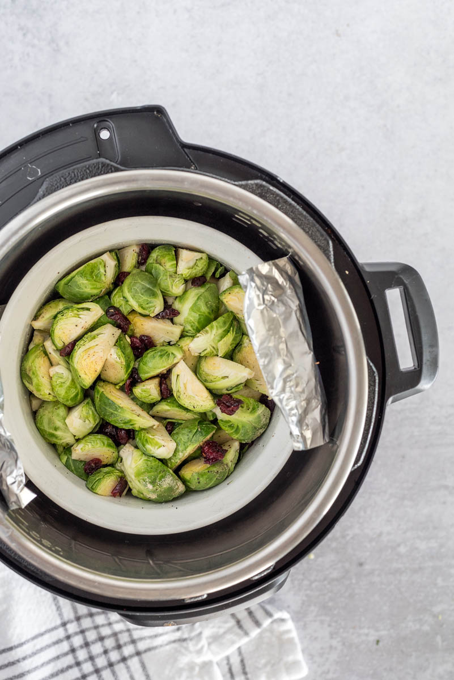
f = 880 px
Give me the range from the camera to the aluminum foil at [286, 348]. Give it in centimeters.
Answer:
48.8
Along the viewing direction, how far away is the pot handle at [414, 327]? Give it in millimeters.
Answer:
519
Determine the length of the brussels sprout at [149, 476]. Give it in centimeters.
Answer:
4.2
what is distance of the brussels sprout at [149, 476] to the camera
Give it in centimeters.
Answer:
51.0
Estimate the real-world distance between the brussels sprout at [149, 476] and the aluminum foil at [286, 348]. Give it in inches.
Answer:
4.3
